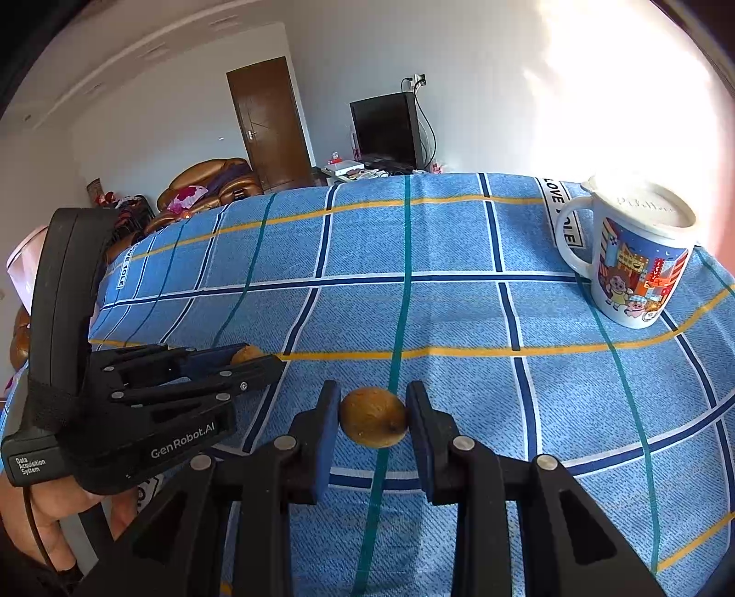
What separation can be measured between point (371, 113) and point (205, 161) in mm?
2931

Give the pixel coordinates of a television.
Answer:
[386,129]

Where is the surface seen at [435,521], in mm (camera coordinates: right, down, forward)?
(28, 89, 96)

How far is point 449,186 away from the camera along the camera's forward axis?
0.800 ft

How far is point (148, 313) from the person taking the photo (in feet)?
0.90

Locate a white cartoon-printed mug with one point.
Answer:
[639,257]

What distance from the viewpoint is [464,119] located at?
1014 millimetres

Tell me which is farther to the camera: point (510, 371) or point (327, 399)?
point (510, 371)

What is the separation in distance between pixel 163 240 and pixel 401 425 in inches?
16.38

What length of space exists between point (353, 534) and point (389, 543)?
17mm

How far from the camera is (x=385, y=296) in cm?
21.9

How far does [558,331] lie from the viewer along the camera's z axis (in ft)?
0.54

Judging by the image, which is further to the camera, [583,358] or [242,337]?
[242,337]

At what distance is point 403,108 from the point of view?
1.12 meters

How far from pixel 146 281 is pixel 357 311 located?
1.095 ft

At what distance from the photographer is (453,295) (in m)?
0.21

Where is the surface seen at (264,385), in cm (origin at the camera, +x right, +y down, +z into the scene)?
(-6.4, 4.2, 15.8)

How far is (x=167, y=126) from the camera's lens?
7.891ft

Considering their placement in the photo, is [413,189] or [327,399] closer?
[327,399]
